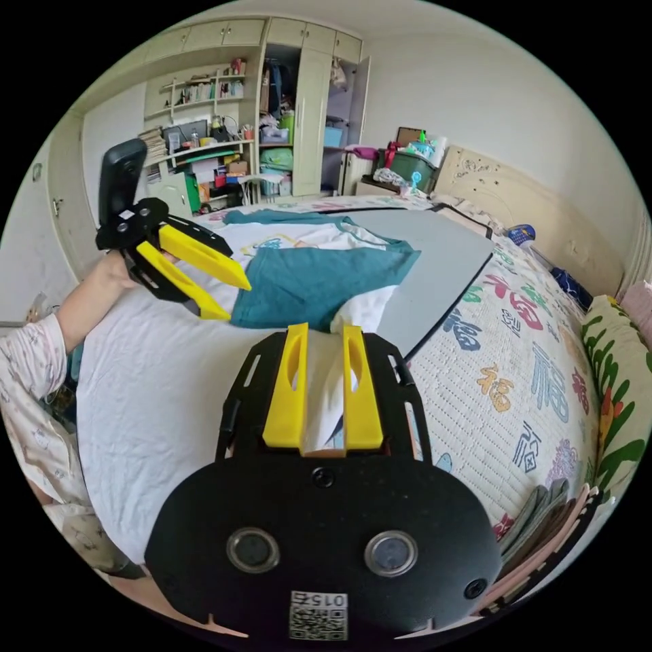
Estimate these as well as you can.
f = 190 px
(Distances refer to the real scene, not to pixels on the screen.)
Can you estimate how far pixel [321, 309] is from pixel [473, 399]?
340 mm

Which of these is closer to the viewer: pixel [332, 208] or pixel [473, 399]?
Pixel [473, 399]

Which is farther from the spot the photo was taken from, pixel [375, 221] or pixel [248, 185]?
Pixel [248, 185]

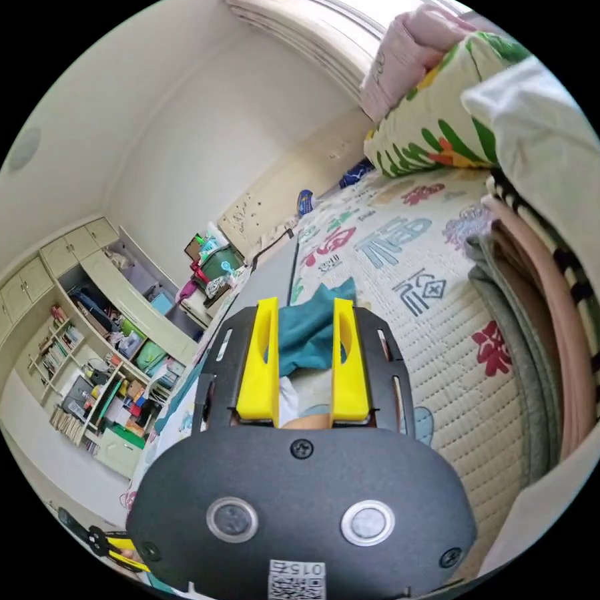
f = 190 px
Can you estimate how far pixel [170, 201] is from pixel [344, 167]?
3427 mm

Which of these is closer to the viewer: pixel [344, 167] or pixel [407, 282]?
Pixel [407, 282]

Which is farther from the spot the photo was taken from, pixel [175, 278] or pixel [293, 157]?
Pixel [175, 278]

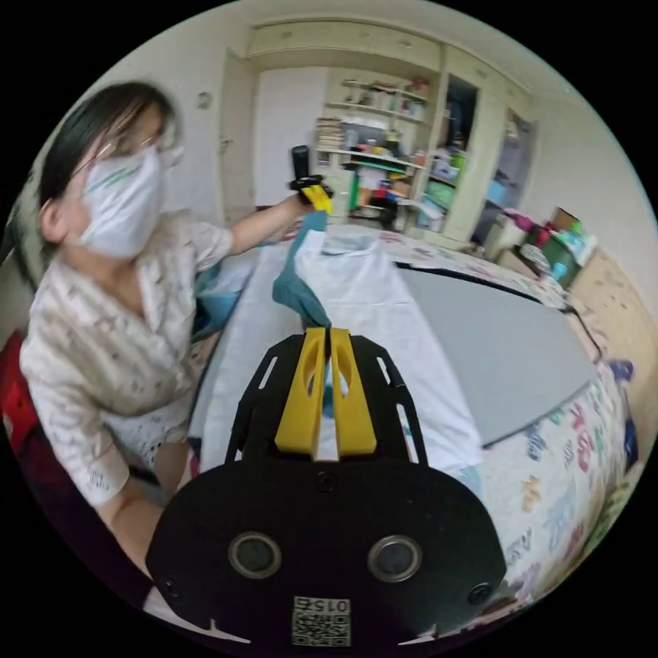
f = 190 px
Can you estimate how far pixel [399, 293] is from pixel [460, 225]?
4277 mm

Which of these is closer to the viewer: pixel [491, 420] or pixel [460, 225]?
Pixel [491, 420]

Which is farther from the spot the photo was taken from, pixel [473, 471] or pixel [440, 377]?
Pixel [440, 377]

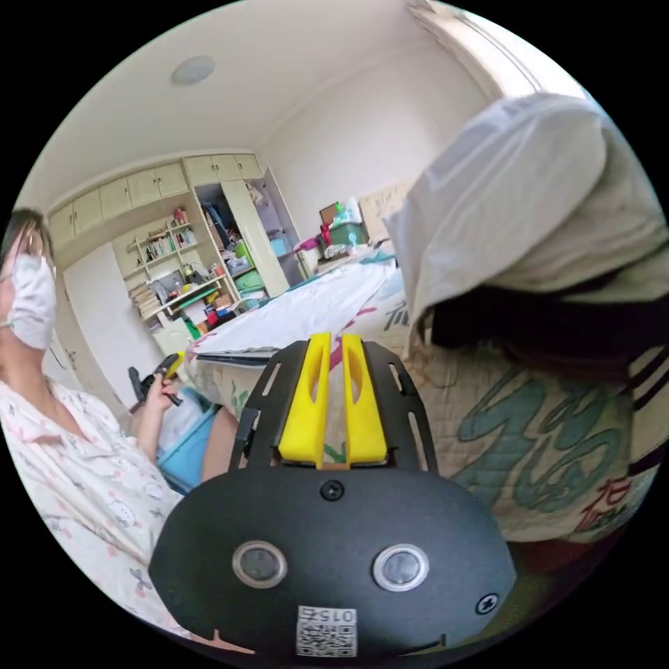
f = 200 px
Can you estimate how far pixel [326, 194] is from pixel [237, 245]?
2271 mm

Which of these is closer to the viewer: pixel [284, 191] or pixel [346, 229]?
Pixel [346, 229]

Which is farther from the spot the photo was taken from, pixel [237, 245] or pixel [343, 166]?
Pixel [237, 245]

